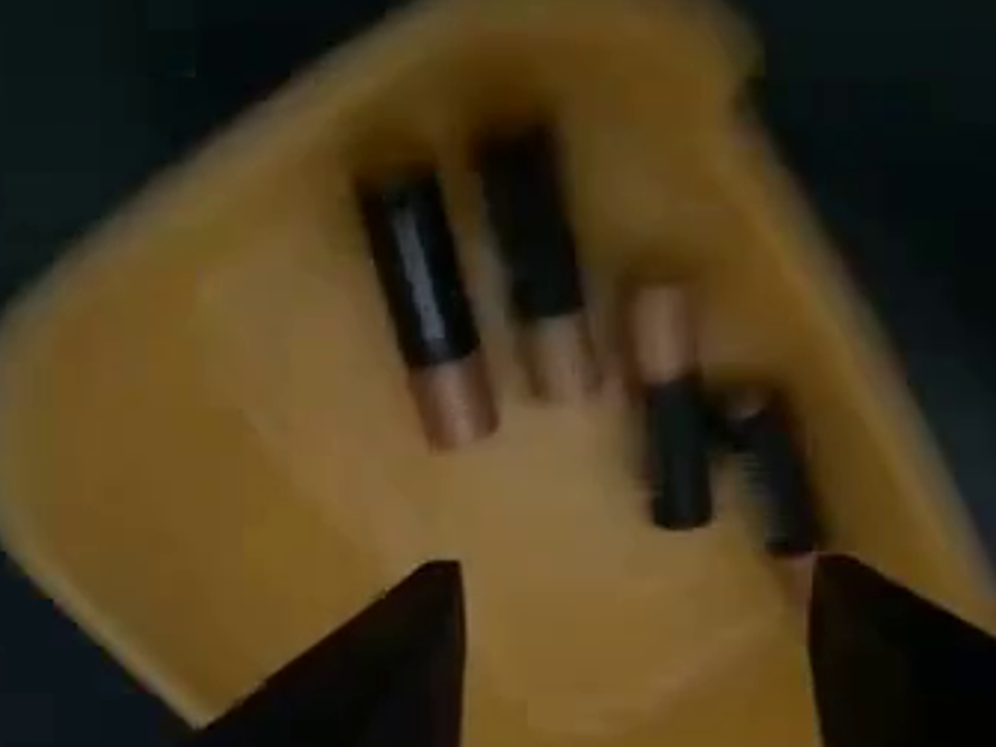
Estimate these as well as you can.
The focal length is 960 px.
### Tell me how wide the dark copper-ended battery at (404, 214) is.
1.3 cm

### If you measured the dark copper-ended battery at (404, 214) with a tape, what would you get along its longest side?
4.8 cm

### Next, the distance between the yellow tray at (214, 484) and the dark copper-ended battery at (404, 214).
5.8 cm

